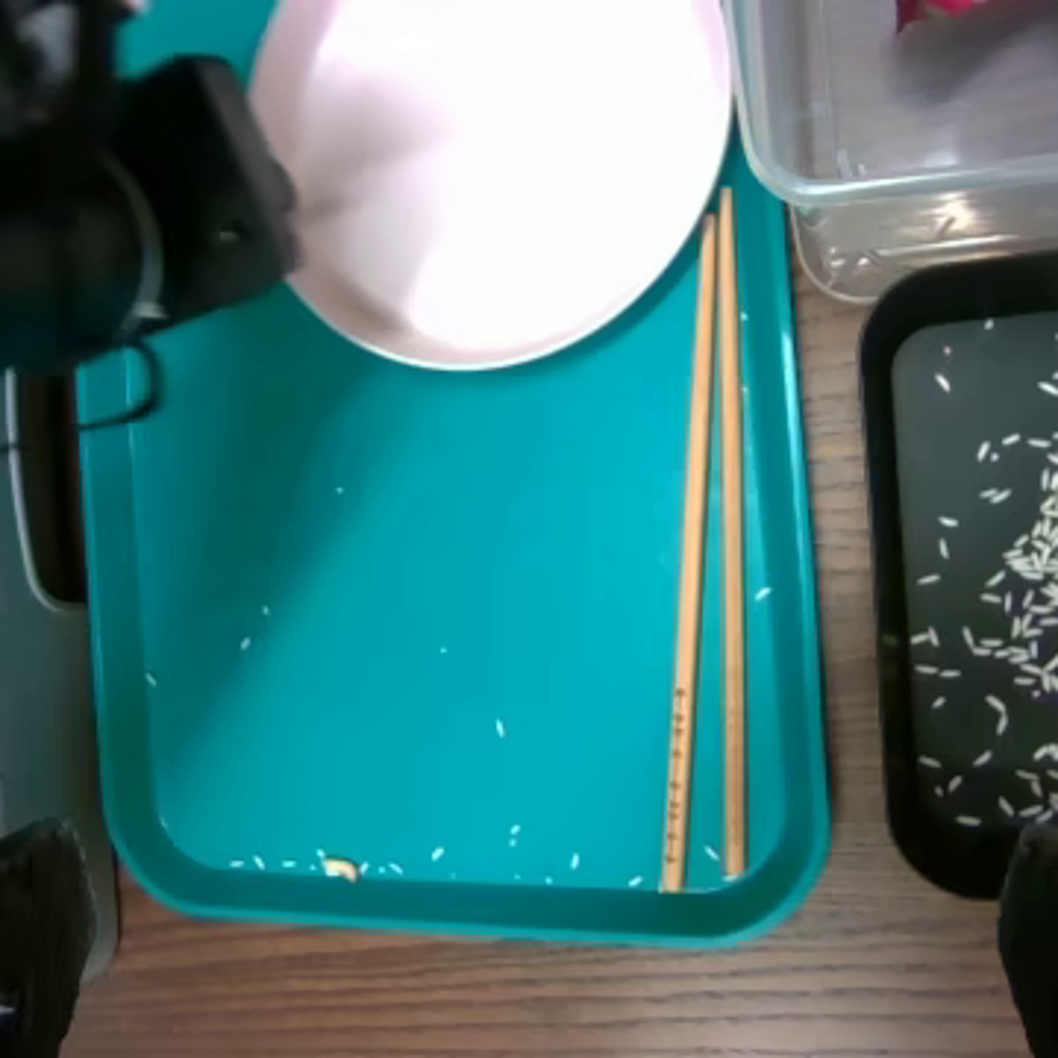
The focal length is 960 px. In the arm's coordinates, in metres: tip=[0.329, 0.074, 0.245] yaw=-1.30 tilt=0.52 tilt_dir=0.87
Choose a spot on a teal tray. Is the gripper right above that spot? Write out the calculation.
Teal tray: pixel (383, 530)
Going straight down, the gripper lands at: (765, 621)
Error right in the image ≈ -0.149 m
Error up in the image ≈ 0.030 m
Image right, in the arm's axes = (cos(yaw), sin(yaw)) = (cos(-1.30), sin(-1.30)) = (0.267, -0.964)
Image up, in the arm's axes = (-sin(yaw), cos(yaw)) = (0.964, 0.267)
Move = error right · image right + error up · image up = -0.149 · (0.267, -0.964) + 0.030 · (0.964, 0.267) = (-0.011, 0.152) m
Target = tip + move = (0.329, 0.074) + (-0.011, 0.152) = (0.318, 0.226) m
Length of the move = √((-0.011)² + 0.152²) = 0.152 m
Lined up (within 0.02 m)? 0.152 ≥ 0.02, so no
